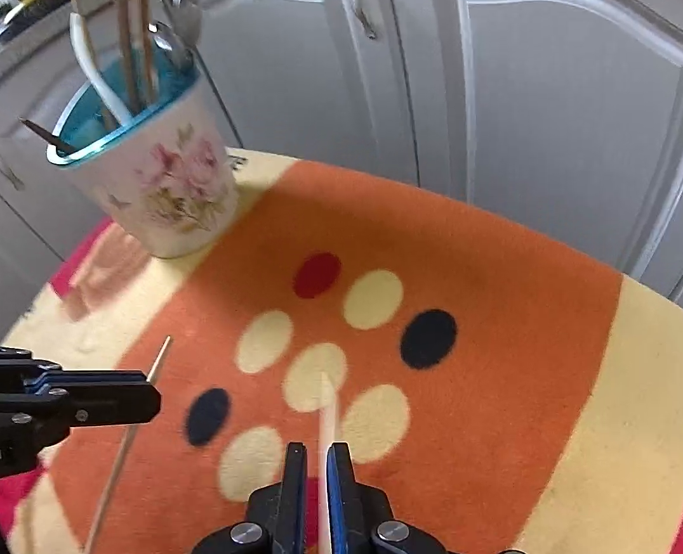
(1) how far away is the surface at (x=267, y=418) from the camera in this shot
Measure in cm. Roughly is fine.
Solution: 19 centimetres.
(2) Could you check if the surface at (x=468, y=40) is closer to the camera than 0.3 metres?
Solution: No.
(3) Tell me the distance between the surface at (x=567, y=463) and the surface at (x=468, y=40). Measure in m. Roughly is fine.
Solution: 0.45 metres.
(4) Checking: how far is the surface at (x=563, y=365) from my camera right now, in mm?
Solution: 175 millimetres.
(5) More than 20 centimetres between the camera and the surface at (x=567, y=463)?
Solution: No.
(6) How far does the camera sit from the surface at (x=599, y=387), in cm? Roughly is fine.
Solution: 16 centimetres.
